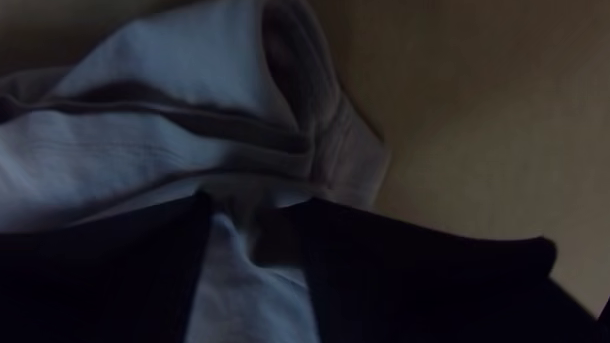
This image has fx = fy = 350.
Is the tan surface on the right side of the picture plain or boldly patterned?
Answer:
Plain, with no bold pattern
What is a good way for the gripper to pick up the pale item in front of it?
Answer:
Pinch a raised part gently between the fingers and lift slowly so it doesn't slip or snag.
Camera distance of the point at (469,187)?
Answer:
131 millimetres.
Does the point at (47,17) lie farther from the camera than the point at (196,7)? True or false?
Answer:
True.
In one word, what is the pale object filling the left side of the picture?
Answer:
Cloth
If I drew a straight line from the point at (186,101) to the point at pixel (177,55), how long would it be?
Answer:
13 millimetres.
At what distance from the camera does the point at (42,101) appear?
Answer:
85 millimetres.
